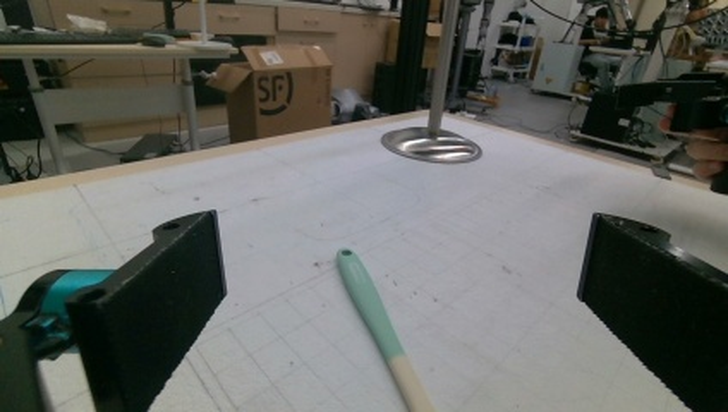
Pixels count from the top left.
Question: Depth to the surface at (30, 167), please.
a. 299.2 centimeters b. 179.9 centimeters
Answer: b. 179.9 centimeters

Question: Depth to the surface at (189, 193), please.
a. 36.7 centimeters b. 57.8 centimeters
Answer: a. 36.7 centimeters

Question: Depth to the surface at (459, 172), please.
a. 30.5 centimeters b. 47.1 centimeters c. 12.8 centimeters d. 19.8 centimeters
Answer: b. 47.1 centimeters

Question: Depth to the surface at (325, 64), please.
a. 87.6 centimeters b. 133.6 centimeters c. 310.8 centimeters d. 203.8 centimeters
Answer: d. 203.8 centimeters

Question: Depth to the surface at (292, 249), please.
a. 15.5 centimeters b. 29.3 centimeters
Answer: b. 29.3 centimeters

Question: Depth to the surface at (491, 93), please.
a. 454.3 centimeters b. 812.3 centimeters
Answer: a. 454.3 centimeters

